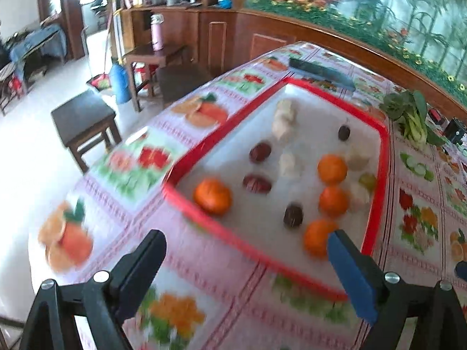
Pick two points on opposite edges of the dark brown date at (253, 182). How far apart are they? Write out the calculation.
Actual size ≈ 3.0 cm
Edges: (242, 180), (271, 187)
Size in the image = √((271 - 242)² + (187 - 180)²) = 30 px
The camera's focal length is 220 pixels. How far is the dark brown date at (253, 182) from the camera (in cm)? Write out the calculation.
Distance = focal length · actual size / size in the image = 220 · 3.0 / 30 = 22.0 cm
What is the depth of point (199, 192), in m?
0.185
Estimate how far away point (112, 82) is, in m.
1.364
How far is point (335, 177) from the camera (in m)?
0.228
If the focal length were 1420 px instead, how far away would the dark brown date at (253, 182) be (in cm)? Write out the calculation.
Distance = focal length · actual size / size in the image = 1420 · 3.0 / 30 = 142.0 cm
